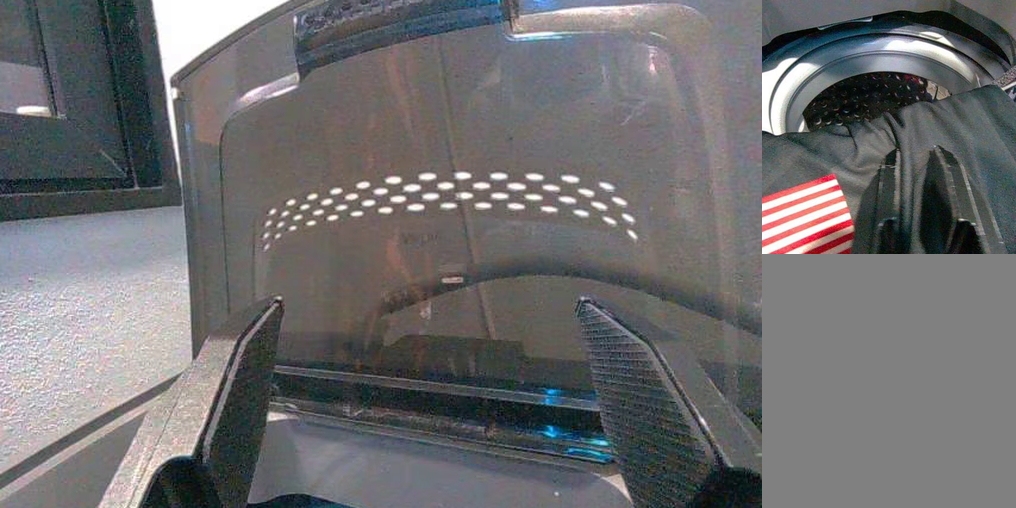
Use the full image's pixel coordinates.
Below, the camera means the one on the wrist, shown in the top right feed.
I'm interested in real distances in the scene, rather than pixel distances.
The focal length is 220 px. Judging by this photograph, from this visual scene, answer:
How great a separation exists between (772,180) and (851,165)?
0.126ft

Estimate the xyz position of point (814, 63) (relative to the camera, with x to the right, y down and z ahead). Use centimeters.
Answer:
(-14.1, -12.0, 40.3)

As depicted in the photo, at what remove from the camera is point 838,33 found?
406 millimetres

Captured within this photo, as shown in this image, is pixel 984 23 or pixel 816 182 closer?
pixel 816 182

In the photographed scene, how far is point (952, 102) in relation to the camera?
145 mm

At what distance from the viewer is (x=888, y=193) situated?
0.079 meters

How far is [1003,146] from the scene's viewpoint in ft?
0.422

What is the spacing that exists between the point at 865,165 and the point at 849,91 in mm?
478

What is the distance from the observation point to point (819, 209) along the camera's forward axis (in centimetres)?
10.0

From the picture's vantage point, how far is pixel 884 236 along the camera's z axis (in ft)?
0.224

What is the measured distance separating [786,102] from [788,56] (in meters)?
0.079

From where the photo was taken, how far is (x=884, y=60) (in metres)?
0.477

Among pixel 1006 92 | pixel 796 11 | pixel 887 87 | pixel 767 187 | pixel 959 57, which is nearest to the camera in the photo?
pixel 767 187

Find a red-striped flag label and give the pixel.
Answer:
(797,211)

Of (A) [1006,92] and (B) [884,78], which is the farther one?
(B) [884,78]

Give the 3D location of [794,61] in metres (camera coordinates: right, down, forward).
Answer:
(-0.163, -0.114, 0.369)

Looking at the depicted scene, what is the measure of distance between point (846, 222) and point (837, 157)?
0.033 metres

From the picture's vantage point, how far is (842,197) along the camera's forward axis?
0.105 m
